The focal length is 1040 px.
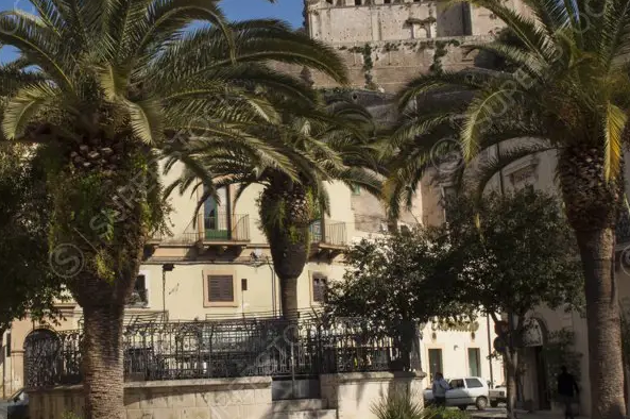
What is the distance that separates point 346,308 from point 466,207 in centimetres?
385

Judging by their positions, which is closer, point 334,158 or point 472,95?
point 334,158

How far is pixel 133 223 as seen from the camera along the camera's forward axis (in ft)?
48.3

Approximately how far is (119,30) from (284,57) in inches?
102

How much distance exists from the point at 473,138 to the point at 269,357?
6.40 metres

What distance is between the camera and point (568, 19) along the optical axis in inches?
725

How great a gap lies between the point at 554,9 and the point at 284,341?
805cm

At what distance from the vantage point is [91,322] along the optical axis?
48.9ft

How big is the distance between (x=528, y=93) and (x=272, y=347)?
689 cm

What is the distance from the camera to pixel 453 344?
5546 cm

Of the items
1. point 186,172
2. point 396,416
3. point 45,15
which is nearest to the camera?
point 45,15

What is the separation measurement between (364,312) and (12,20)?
518 inches

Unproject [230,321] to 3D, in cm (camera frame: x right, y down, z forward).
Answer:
(-172, 227, 2092)

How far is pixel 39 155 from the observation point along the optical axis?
49.2 ft

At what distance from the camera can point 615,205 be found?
18786 mm

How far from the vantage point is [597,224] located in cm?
1886

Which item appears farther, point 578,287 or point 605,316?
point 578,287

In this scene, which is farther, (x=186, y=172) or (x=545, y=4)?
(x=186, y=172)

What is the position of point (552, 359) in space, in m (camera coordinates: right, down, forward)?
(8.07, 5.11, 35.90)

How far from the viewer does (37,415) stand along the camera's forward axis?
21173 millimetres

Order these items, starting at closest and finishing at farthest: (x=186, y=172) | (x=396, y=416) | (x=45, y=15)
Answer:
(x=45, y=15) < (x=396, y=416) < (x=186, y=172)

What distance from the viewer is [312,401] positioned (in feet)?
65.7

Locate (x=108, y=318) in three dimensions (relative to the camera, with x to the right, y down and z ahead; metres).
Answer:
(-3.02, 1.60, 15.02)
